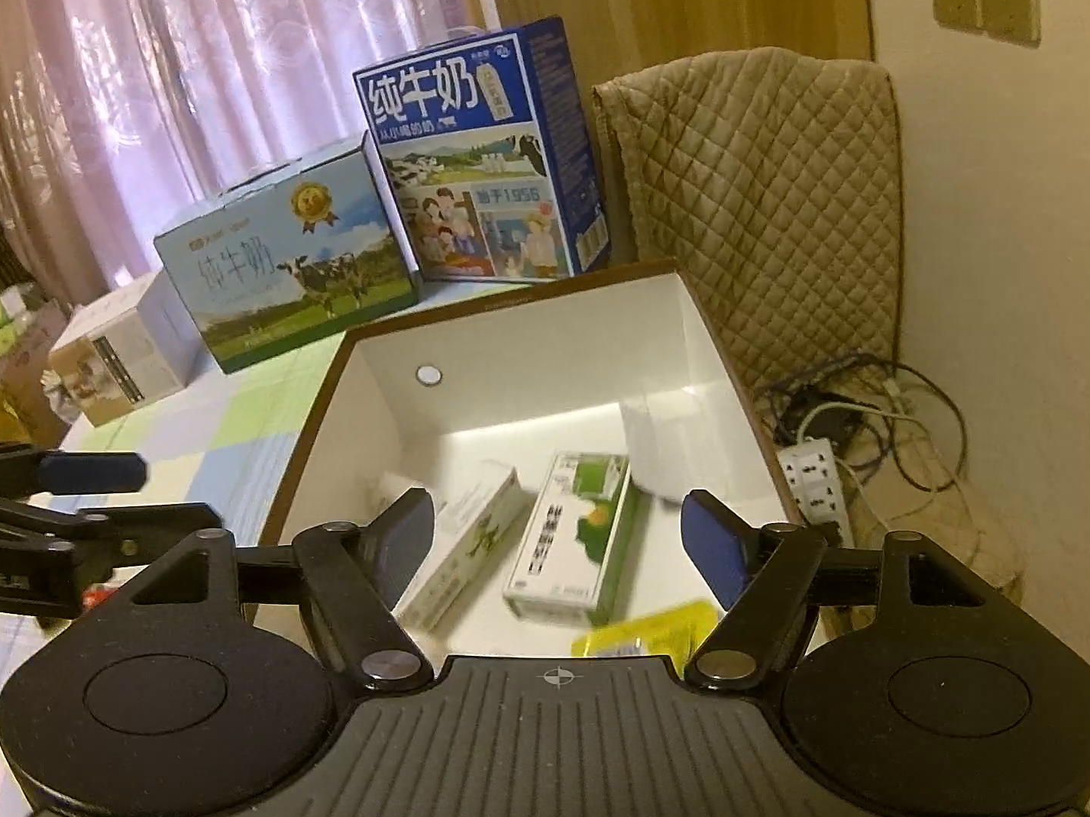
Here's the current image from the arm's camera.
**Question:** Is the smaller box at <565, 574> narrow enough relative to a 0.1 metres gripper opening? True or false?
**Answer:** True

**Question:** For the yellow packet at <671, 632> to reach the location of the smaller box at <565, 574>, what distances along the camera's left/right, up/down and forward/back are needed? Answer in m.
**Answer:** 0.056 to the left / 0.026 up / 0.027 forward

